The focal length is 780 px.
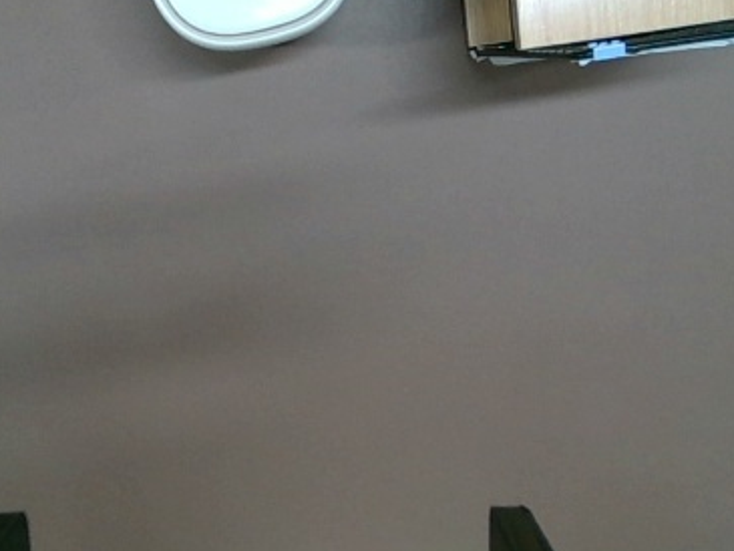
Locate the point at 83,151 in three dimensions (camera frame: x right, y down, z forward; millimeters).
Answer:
(-234, -102, 621)

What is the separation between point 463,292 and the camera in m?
0.676

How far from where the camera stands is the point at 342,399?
694 mm

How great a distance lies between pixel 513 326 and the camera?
68.8 centimetres

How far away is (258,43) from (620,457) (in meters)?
0.499

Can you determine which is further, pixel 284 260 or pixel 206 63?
pixel 284 260

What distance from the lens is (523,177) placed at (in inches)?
25.74

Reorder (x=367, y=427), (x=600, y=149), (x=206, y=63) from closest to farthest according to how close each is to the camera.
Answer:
1. (x=206, y=63)
2. (x=600, y=149)
3. (x=367, y=427)

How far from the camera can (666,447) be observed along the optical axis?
2.393ft

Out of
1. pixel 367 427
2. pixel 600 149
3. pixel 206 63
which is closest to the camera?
pixel 206 63

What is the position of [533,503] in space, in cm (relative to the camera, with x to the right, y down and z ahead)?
(15.2, 21.0, 73.6)

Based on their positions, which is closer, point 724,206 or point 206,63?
point 206,63

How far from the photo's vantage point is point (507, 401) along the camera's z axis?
0.707 m

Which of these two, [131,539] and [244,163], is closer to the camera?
[244,163]

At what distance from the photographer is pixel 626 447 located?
2.384 feet

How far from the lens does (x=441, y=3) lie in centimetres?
61.2

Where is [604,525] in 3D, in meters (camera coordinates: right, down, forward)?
(0.219, 0.232, 0.746)

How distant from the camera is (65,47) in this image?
598 millimetres

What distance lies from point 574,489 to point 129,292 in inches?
17.31

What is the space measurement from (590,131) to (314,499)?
40.6 centimetres

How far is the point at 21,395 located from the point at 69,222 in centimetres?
16.5

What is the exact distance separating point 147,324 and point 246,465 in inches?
6.20

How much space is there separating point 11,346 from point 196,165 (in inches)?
9.07
